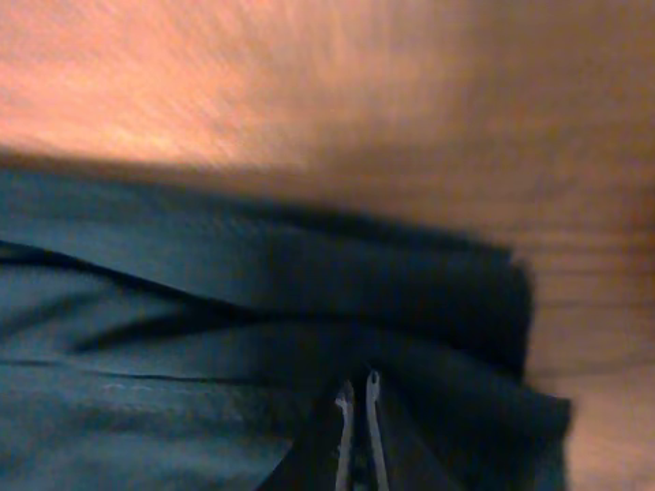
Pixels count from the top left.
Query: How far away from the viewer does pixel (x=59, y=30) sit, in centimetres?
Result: 11.4
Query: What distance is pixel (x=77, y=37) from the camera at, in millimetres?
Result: 114
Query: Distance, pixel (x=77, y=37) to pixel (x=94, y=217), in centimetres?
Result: 4.5
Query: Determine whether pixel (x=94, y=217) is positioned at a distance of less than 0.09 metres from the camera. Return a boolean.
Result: False
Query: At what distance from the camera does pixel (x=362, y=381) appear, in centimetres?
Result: 11.4
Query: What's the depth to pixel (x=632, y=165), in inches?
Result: 4.3
